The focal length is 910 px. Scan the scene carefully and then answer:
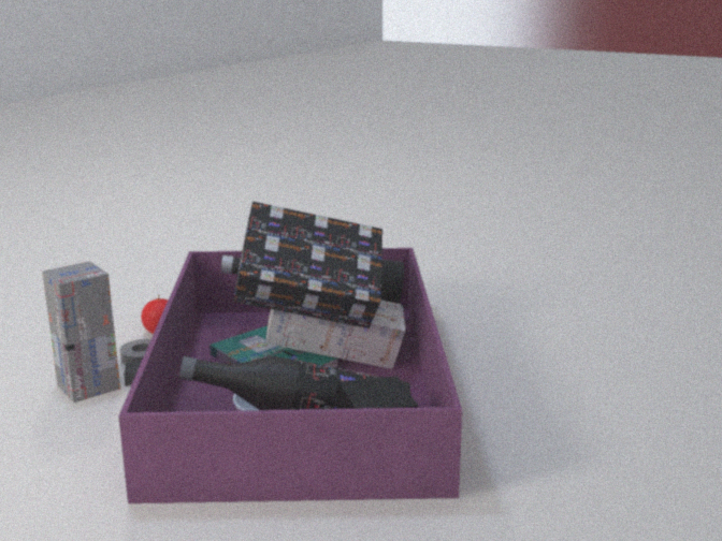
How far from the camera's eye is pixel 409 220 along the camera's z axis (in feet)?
7.198

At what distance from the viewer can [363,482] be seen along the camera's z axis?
1.085m

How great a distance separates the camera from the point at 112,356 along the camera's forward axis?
134.0 centimetres

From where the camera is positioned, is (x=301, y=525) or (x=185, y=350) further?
(x=185, y=350)

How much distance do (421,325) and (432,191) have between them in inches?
42.23

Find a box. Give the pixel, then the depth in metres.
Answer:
(311,265), 1.343 metres

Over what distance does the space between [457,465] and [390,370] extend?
35.0 cm

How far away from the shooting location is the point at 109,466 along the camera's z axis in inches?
45.69

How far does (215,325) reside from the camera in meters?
1.585

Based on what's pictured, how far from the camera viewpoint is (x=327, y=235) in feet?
4.570

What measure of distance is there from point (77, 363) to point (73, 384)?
33 mm

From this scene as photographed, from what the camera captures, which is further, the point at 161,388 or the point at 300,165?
the point at 300,165

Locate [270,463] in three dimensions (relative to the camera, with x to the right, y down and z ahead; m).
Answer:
(-0.108, 0.229, 1.071)

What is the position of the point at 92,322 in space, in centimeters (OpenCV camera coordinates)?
(-39.1, 7.6, 130.5)

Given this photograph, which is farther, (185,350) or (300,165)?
(300,165)

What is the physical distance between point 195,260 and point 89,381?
348 mm

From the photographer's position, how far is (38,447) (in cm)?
120.5

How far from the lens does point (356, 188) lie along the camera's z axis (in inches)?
97.88
